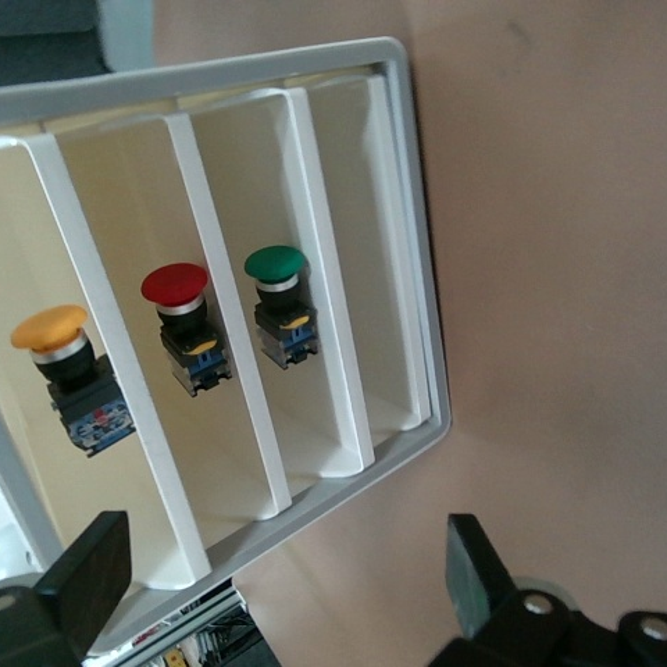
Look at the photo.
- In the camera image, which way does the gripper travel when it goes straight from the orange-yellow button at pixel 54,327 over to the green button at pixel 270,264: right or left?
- right
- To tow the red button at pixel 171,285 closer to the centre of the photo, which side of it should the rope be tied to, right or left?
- right
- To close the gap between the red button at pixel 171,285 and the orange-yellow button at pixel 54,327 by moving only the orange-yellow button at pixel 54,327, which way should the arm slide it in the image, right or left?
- right
